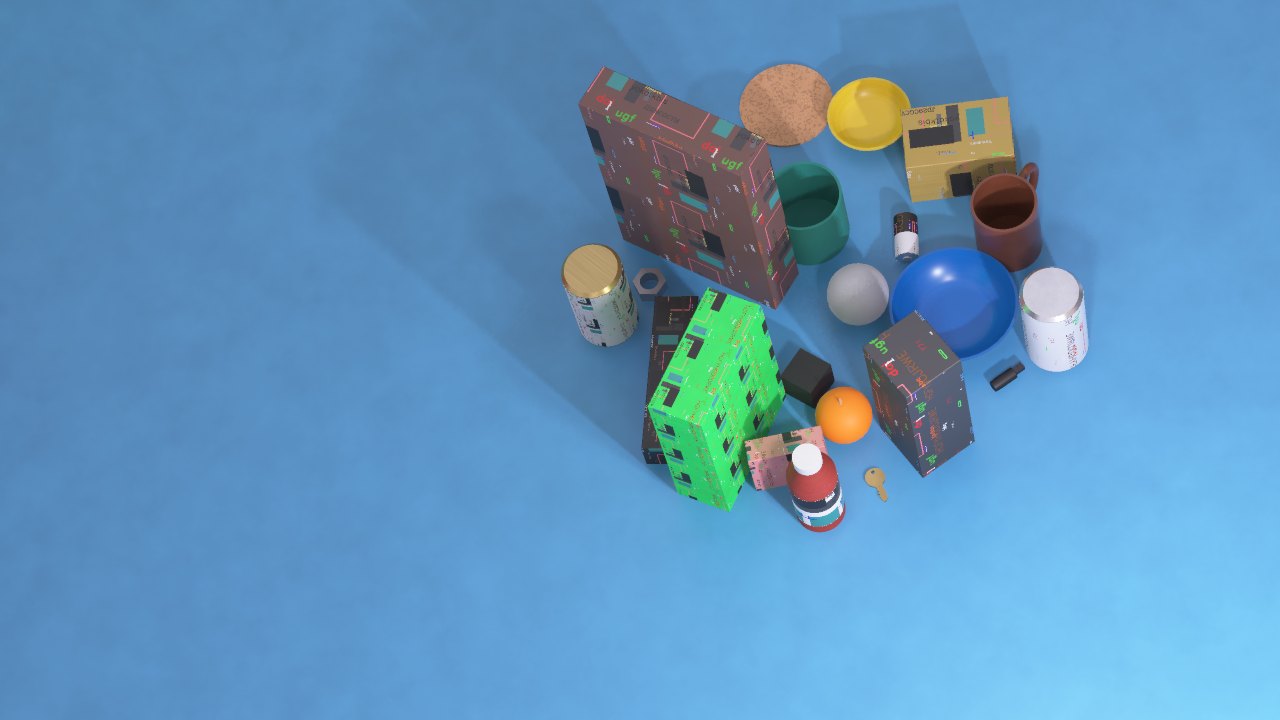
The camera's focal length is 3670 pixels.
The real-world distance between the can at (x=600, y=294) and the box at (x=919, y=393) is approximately 0.38 m.
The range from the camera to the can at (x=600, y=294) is 3.87 m.
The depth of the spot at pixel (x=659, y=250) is 4.01 m.
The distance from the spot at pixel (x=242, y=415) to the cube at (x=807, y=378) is 0.63 m.
